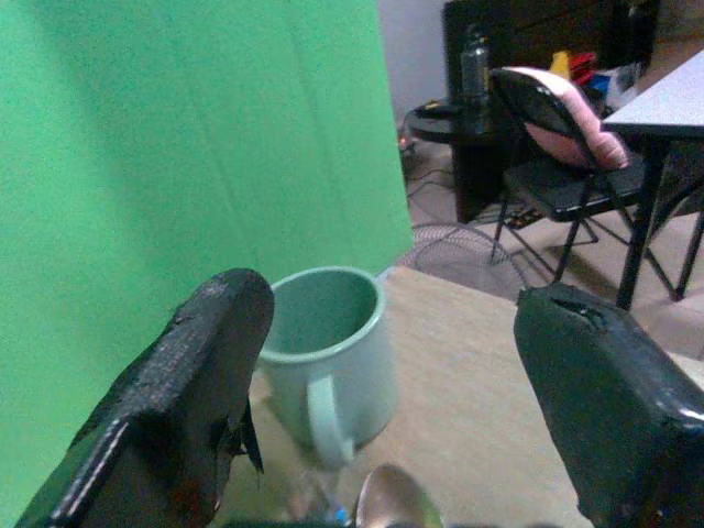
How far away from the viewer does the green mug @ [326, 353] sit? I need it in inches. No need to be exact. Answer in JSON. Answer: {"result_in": 9}
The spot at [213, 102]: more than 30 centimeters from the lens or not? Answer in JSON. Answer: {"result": false}
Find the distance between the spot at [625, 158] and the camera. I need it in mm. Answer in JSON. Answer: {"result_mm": 1196}
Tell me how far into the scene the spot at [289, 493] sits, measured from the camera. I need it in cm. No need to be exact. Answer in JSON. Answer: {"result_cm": 25}
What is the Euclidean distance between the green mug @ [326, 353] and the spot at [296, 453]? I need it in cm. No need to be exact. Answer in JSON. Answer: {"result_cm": 9}
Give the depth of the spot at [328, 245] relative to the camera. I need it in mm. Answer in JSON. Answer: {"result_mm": 352}
